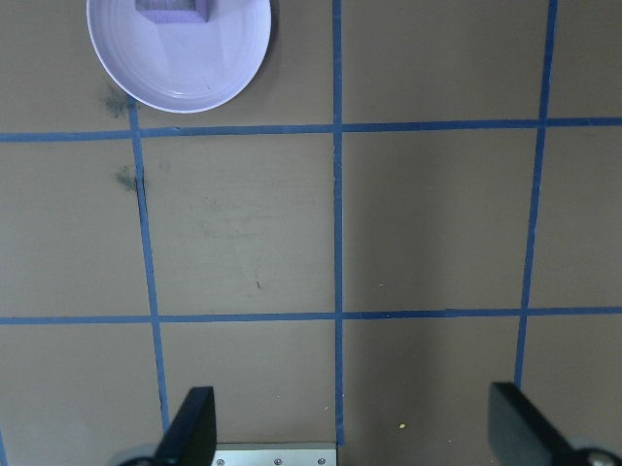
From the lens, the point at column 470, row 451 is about 63.1 cm away.
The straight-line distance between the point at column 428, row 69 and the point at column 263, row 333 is 38.5 cm.
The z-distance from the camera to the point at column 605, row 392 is 60.9 cm.
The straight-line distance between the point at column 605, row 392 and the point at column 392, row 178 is 42.1 cm.
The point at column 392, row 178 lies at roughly 54.5 cm from the camera.
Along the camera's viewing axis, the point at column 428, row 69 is 51.6 cm out.
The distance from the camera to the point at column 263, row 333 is 59.3 cm.
